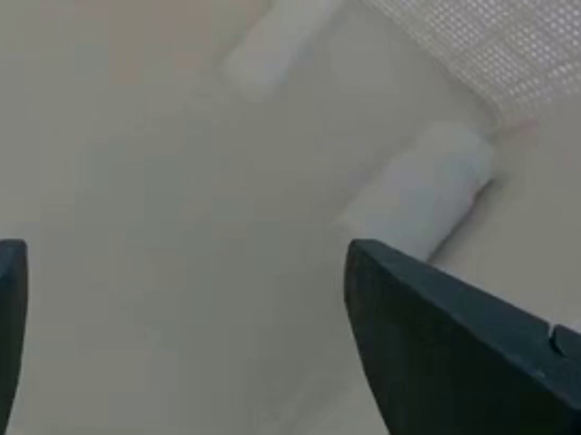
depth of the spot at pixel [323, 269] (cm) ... 32.4
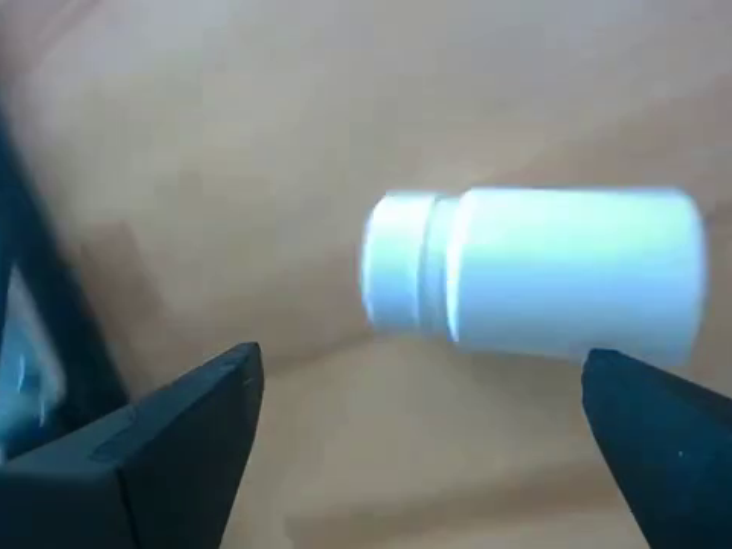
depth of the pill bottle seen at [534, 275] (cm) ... 10.9
